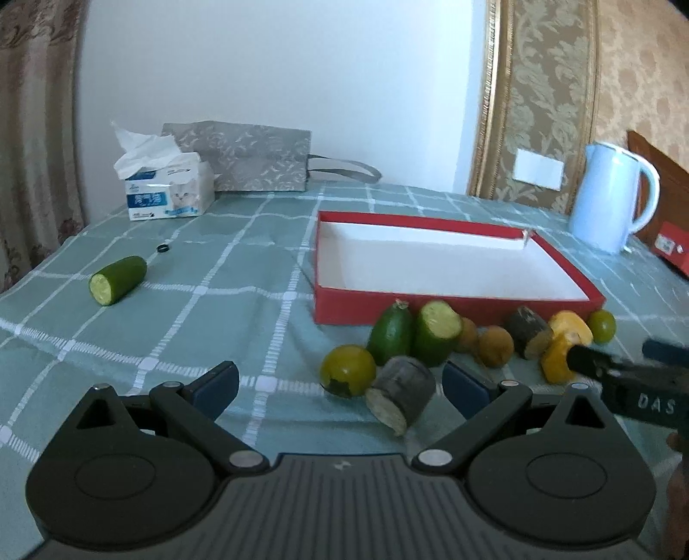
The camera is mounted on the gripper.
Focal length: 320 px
When you look at this picture and think about how far things are from the camera, which would you say is nearer, the surface at (138,192) or the surface at (311,122)? Answer: The surface at (138,192).
Of the surface at (482,83) and the surface at (611,193), which is a longer way from the camera? Answer: The surface at (482,83).
Is the surface at (355,359) located more distant from the camera compared to the surface at (449,238)? Answer: No.
Give me the depth of the surface at (428,549). Report lengths in m. Round it. Answer: Roughly 0.04 m.
